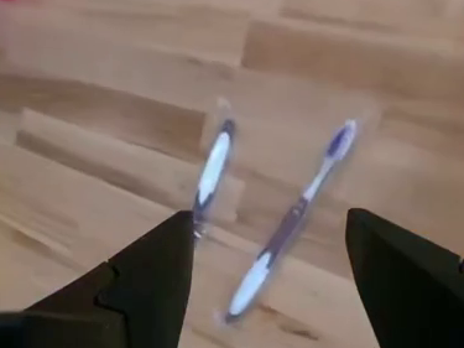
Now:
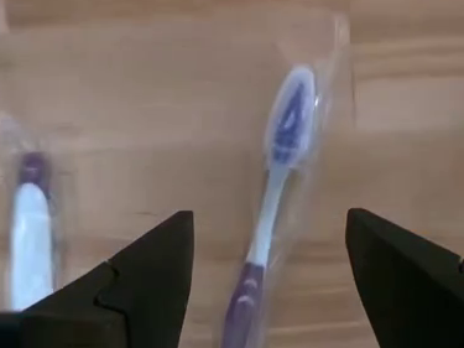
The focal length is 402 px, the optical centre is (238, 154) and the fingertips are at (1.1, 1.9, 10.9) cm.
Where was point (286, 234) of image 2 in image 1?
[323, 190]
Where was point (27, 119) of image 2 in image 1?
[233, 104]
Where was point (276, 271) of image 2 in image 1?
[313, 205]
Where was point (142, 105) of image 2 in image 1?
[282, 113]
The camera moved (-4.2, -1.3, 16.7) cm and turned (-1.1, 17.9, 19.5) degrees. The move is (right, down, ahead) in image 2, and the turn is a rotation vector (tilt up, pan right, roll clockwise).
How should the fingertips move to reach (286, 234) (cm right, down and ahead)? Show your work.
Same point in image 1: (323, 190)
Lens distortion: small
Corrected for the turn = (323, 190) rotated by (1.1, -17.9, -19.5) degrees = (204, 173)
Parallax in x = 204 - 286 = -82 px
Pixels from centre = 204 - 238 = -34 px
Depth = (focal length * move right - pixels from centre * move ahead) / parallax = (402 * (-4.2) - (-34) * 16.7) / (-82) = (-1688.4 - (-567.8)) / (-82) = -1120.6 / (-82) = 13.7 cm
Right of the camera = (x - centre x) * depth / focal length = (286 - 238) * 13.7 / 402 = 1.6 cm
Down from the camera = (y - centre y) * depth / focal length = (234 - 154) * 13.7 / 402 = 2.7 cm
From the fingertips = (right, down, depth) - fingertips = (1.6, 2.7, 13.7) - (1.1, 1.9, 10.9) = (0.5, 0.8, 2.8) cm
Is that point where the fingertips would close? no
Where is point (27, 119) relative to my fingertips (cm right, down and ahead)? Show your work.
Same point in image 1: (233, 104)
Lens distortion: small
Corrected for the turn = (233, 104) rotated by (1.1, -17.9, -19.5) degrees = (86, 120)
Parallax in x = 86 - 27 = 59 px
Pixels from centre = 86 - 238 = -152 px
Depth = (focal length * move right - pixels from centre * move ahead) / parallax = (402 * (-4.2) - (-152) * 16.7) / 59 = (-1688.4 - (-2538.4)) / 59 = 850 / 59 = 14.4 cm
Right of the camera = (x - centre x) * depth / focal length = (27 - 238) * 14.4 / 402 = -7.6 cm
Down from the camera = (y - centre y) * depth / focal length = (119 - 154) * 14.4 / 402 = -1.3 cm
From the fingertips = (right, down, depth) - fingertips = (-7.6, -1.3, 14.4) - (1.1, 1.9, 10.9) = (-8.7, -3.2, 3.5) cm
Is that point where the fingertips would close? no
